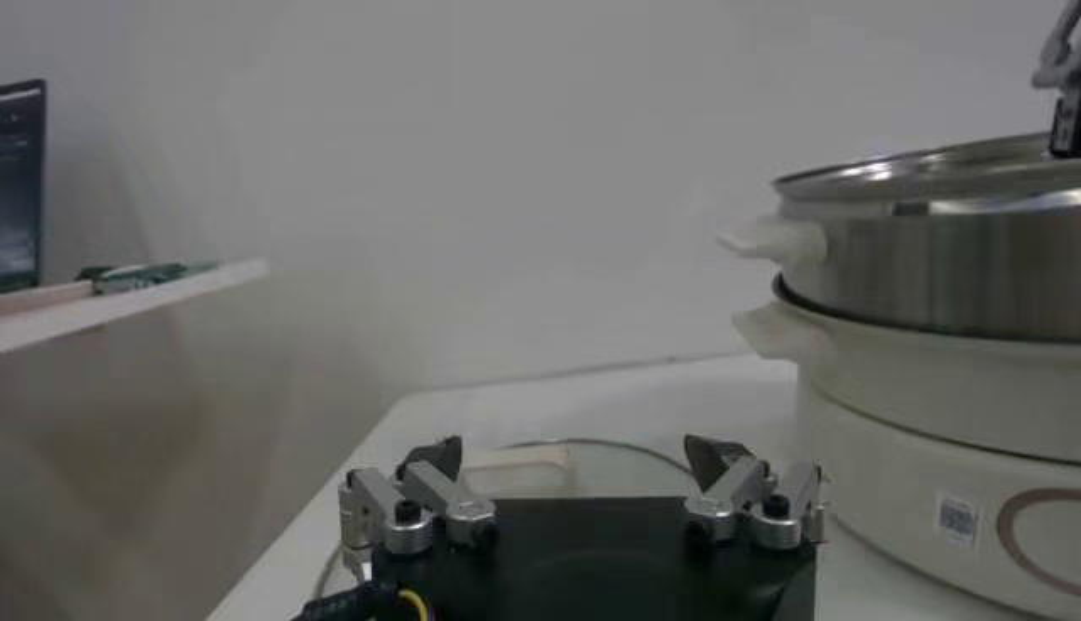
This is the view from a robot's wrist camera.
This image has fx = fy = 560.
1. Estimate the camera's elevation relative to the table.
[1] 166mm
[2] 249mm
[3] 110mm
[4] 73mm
2
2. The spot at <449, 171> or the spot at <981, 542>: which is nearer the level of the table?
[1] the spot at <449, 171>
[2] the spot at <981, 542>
2
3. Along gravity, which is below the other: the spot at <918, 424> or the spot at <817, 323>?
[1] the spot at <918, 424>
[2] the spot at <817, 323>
1
